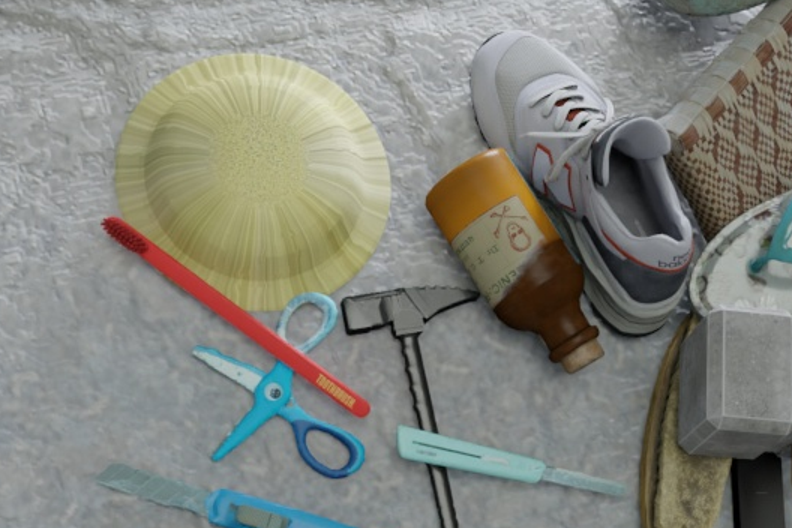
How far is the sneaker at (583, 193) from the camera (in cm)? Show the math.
Edges: (498, 33), (678, 308)
Actual span across the line of sight ≈ 22.3 cm
Span in pixels = √((678 − 498)² + (308 − 33)²) = 329 px
Focal length ≈ 1380 px
Depth = focal length × actual span / span in pixels = 1380 × 22.3 / 329 = 93.5 cm
